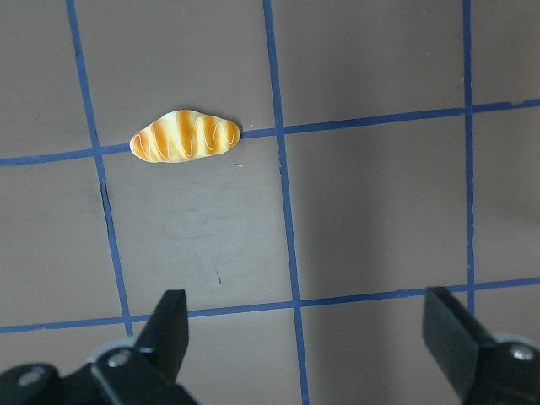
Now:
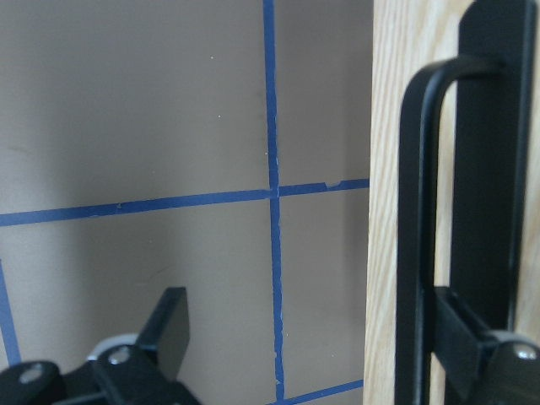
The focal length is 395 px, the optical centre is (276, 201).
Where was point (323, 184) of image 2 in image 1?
[509, 103]
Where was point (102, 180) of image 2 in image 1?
[348, 102]
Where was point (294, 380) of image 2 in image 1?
[483, 267]
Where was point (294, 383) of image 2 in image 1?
[484, 271]
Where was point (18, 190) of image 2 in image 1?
[298, 110]
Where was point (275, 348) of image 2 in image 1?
[467, 237]
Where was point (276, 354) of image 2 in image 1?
[468, 243]
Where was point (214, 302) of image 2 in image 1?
[420, 195]
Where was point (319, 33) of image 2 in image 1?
out of view
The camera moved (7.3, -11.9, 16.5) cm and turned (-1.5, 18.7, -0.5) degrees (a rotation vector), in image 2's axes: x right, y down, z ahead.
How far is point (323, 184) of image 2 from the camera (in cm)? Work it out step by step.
Same point in image 1: (509, 103)
Lens distortion: small
Without the rotation = (509, 103) rotated by (1.5, -18.7, 0.5) degrees = (360, 106)
Shift in y = 106 − 184 = -78 px
Pixels from centre = 106 − 201 = -95 px
Depth = (focal length × move down − pixels from centre × move ahead) ÷ shift = (395 × (-11.9) − (-95) × 16.5) ÷ (-78) = (-4700.5 − (-1567.5)) ÷ (-78) = -3133 ÷ (-78) = 40.2 cm
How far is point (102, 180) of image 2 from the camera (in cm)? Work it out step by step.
Same point in image 1: (348, 102)
Lens distortion: small
Without the rotation = (348, 102) rotated by (1.5, -18.7, 0.5) degrees = (219, 92)
Shift in x = 219 − 102 = 117 px
Pixels from centre = 219 − 276 = -57 px
Depth = (focal length × move right − pixels from centre × move ahead) ÷ shift = (395 × 7.3 − (-57) × 16.5) ÷ 117 = (2883.5 − (-940.5)) ÷ 117 = 3824 ÷ 117 = 32.7 cm
